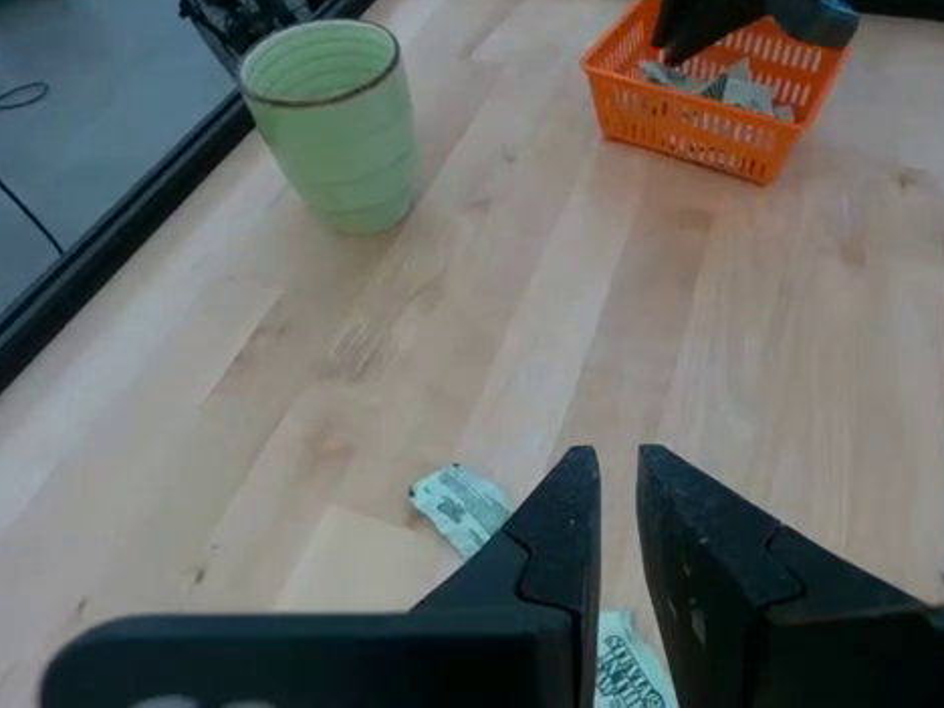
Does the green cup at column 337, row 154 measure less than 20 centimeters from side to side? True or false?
True.
